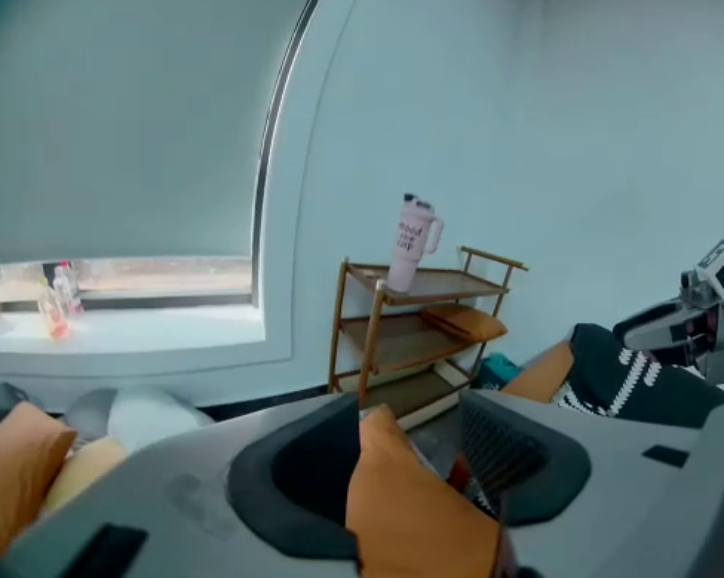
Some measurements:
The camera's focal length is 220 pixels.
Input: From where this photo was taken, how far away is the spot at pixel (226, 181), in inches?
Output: 25.7 in.
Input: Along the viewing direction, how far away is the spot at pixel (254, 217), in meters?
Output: The depth is 0.740 m.
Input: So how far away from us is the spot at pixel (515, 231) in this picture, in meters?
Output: Close to 0.922 m.
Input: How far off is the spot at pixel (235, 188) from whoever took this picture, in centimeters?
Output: Looks like 67.4 cm.
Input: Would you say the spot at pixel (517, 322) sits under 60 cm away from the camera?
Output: Nope
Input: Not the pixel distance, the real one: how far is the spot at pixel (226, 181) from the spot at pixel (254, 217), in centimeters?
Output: About 15.0 cm.
